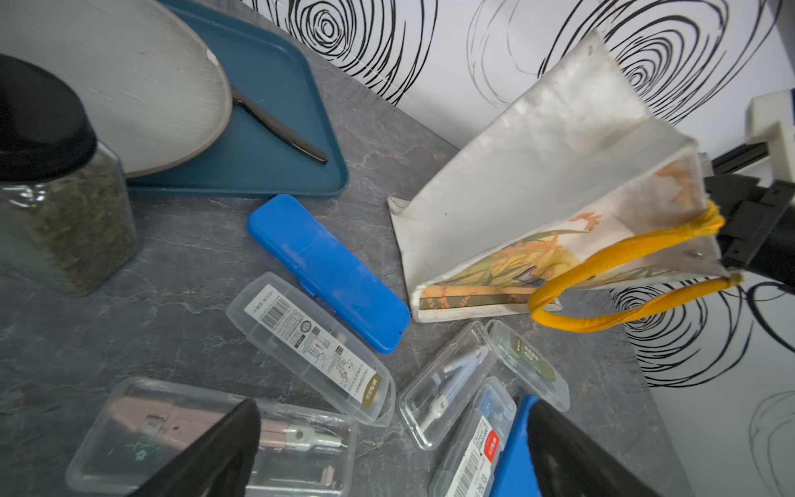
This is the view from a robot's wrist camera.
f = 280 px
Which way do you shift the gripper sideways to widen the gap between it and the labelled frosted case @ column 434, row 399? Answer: left
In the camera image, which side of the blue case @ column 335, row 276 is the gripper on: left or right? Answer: right
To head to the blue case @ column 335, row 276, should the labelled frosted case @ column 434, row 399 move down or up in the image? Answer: up
